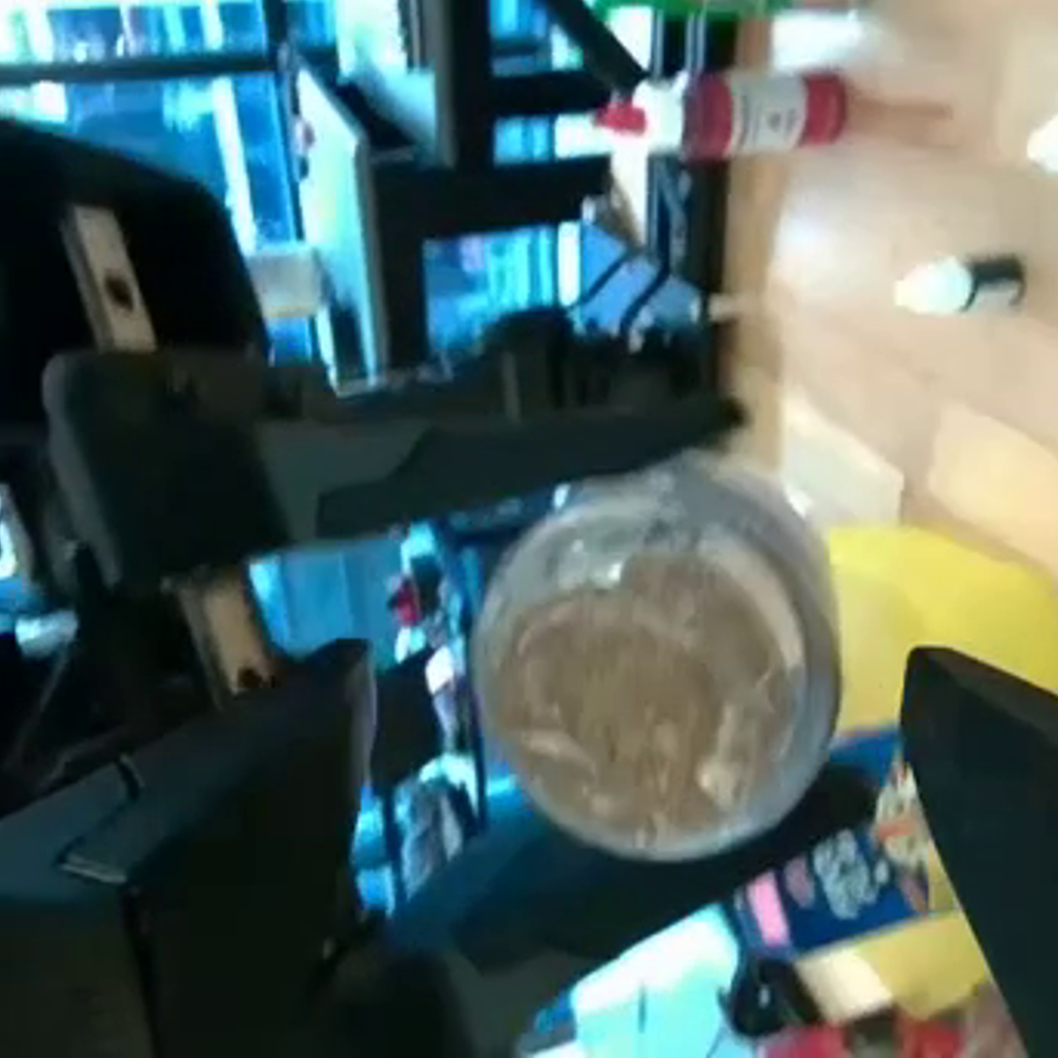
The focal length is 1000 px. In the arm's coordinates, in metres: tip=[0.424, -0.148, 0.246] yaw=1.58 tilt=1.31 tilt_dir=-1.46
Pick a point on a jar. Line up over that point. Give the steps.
Jar: at (661, 664)
Where the gripper would land: (635, 686)
Offset right in the picture ~ 0.007 m
Offset up in the picture ~ 0.008 m
Picture right, in the arm's axes = (cos(yaw), sin(yaw)) = (cos(1.58), sin(1.58)) = (-0.009, 1.000)
Picture up, in the arm's axes = (-sin(yaw), cos(yaw)) = (-1.000, -0.009)
Move = offset right * picture right + offset up * picture up = 0.007 * (-0.009, 1.000) + 0.008 * (-1.000, -0.009) = (-0.008, 0.007) m
New position = tip + move = (0.424, -0.148) + (-0.008, 0.007) = (0.416, -0.141) m
Distance to move = sqrt((-0.008)**2 + 0.007**2) = 0.011 m
Lined up before moving (within 0.02 m)? 0.011 < 0.02, so yes
